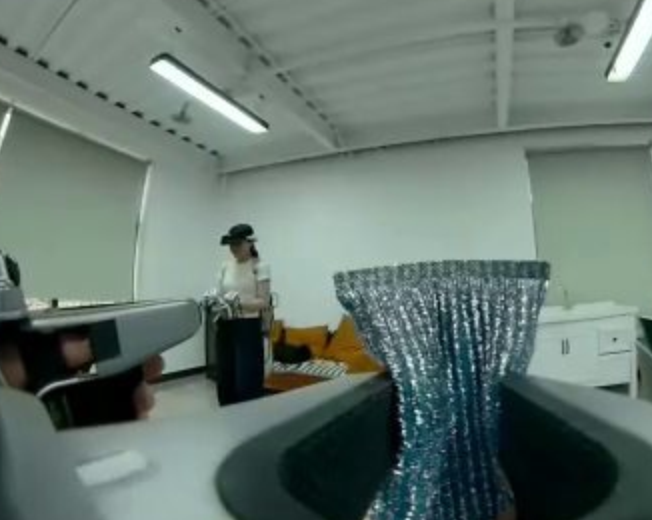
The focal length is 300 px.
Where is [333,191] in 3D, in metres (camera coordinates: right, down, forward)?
(0.057, -0.767, 3.424)

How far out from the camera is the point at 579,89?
1.74m

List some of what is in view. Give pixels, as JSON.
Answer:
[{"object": "scrubber", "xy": [449, 317]}]

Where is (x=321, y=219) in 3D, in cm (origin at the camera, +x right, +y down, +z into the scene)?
(-6.5, -45.2, 346.5)

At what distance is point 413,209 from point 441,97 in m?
1.14

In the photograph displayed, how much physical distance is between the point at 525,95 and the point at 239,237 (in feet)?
8.72

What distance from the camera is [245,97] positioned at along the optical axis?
2680 mm

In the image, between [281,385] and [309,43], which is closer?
[309,43]

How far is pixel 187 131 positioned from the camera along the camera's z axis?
347.4cm

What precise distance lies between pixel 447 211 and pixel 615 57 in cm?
199.2

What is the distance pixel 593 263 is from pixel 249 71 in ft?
11.17

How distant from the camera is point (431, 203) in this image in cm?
285.2

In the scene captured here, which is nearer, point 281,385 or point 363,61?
point 363,61

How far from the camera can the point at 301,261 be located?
11.640 feet

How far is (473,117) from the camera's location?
2513 mm

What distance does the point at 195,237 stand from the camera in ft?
13.13

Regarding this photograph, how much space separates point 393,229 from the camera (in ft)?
9.96

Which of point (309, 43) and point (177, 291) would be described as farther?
point (177, 291)
